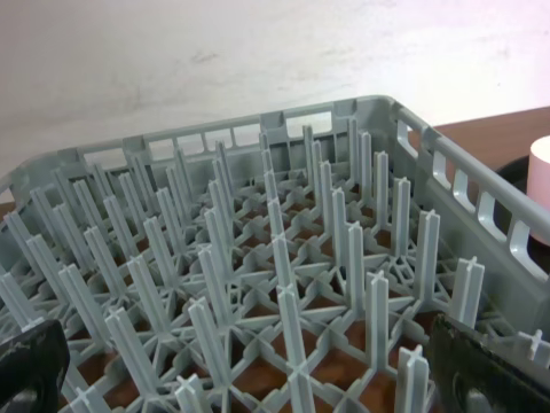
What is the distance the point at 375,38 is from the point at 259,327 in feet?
1.489

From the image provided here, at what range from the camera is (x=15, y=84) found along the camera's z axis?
53.0 cm

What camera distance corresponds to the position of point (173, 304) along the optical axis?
1.081 feet

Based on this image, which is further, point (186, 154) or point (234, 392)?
point (186, 154)

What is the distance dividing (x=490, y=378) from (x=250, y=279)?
0.278 m

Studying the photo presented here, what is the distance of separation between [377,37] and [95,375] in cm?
54.7

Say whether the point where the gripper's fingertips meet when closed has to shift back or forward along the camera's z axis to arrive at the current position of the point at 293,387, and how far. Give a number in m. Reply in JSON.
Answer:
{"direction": "forward", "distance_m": 0.146}

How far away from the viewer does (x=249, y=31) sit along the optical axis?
0.528 meters

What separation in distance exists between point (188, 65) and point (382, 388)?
483mm

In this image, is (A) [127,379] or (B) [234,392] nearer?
(B) [234,392]

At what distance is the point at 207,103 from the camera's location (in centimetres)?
57.1

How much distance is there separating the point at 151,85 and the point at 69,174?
0.587 ft

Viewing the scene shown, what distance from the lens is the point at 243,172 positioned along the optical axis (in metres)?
0.508

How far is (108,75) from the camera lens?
1.762ft

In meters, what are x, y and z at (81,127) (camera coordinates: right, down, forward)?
(-0.307, -0.125, 0.570)

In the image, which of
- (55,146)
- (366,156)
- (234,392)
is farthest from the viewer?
(55,146)

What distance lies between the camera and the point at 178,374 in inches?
10.53

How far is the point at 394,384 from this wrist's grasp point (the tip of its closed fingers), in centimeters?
19.2

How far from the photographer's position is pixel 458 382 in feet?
0.280

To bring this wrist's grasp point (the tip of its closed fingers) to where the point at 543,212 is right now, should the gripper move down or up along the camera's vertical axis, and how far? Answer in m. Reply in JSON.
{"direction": "up", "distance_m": 0.030}

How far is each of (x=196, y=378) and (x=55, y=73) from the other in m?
0.504

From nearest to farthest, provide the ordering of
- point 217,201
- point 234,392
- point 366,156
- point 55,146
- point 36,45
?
point 234,392 < point 217,201 < point 366,156 < point 36,45 < point 55,146

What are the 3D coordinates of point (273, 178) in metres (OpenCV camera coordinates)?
(-0.003, -0.032, 0.421)

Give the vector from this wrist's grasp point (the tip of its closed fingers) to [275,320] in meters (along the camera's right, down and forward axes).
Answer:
(0.007, 0.057, 0.201)

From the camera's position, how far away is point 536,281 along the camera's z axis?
0.240 m

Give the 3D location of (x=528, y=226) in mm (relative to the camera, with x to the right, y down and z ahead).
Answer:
(158, 13, 242)
